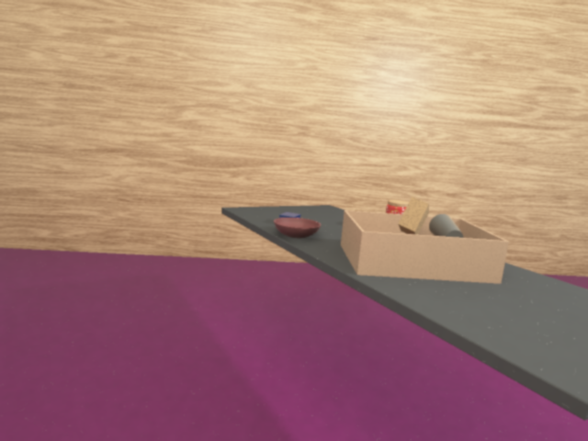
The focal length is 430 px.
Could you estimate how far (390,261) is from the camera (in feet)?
3.758

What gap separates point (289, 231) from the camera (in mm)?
1443

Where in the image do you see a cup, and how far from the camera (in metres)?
(444,227), 1.286 metres

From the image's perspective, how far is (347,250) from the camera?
1310 millimetres

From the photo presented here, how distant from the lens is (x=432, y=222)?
1.349 m

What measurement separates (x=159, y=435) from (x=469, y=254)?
1.286m

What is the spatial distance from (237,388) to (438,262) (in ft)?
3.894

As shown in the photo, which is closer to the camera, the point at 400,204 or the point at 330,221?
the point at 400,204

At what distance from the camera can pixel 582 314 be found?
0.995 m

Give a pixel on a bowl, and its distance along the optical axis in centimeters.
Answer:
(297, 223), 158.8 centimeters

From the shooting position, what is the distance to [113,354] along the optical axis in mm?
2107

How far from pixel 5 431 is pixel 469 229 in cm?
178.2

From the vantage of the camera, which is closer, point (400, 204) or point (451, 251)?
point (451, 251)

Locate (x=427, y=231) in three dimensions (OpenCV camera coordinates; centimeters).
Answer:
(45.1, 3.6, 143.9)

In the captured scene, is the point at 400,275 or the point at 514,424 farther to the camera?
the point at 514,424

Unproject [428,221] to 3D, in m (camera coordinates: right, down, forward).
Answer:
(0.452, 0.005, 1.433)

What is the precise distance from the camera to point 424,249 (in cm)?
114.2

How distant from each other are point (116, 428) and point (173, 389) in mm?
302

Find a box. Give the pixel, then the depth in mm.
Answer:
(413, 217), 1231 mm

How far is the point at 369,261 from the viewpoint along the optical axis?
45.00 inches
